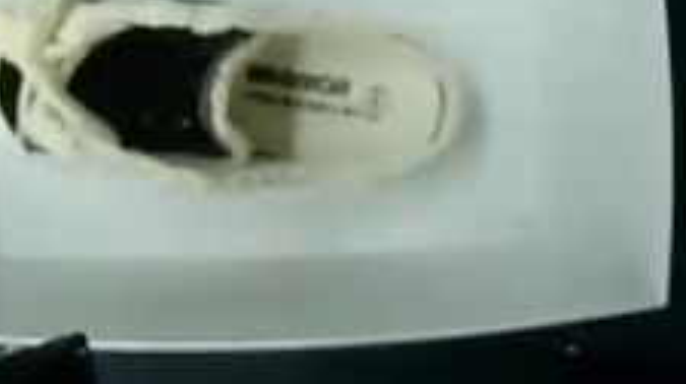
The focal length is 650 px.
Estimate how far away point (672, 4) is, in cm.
34.7
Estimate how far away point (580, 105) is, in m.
0.283
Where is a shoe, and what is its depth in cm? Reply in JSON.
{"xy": [199, 92], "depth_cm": 26.6}
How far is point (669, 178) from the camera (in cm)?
20.7
